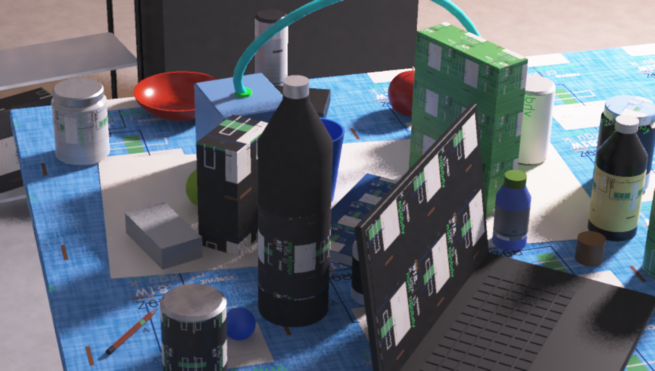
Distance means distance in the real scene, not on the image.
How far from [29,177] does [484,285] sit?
27.33 inches

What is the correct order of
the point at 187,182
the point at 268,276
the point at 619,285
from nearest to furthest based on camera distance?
the point at 268,276, the point at 619,285, the point at 187,182

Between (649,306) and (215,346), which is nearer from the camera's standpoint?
(215,346)

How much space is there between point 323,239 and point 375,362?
0.592 ft

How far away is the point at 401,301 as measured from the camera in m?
1.59

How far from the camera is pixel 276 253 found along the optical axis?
1655mm

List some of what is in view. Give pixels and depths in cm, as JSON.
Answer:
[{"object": "can", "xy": [536, 120], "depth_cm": 204.2}, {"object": "pencil", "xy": [130, 332], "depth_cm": 167.1}]

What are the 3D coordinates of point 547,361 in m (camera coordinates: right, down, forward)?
(0.258, 0.206, 1.630)

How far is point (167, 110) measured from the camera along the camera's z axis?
84.20 inches

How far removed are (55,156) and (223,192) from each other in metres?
0.39

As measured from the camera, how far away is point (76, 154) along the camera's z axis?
6.665 ft

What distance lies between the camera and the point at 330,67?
3279mm

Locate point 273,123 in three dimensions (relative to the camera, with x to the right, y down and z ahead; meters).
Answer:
(-0.063, -0.072, 1.602)

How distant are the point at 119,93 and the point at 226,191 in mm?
2241

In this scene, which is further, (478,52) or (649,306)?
(478,52)

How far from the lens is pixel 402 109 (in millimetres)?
2193

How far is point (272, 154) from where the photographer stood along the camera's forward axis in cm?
159.5

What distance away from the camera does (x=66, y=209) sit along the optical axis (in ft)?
6.36
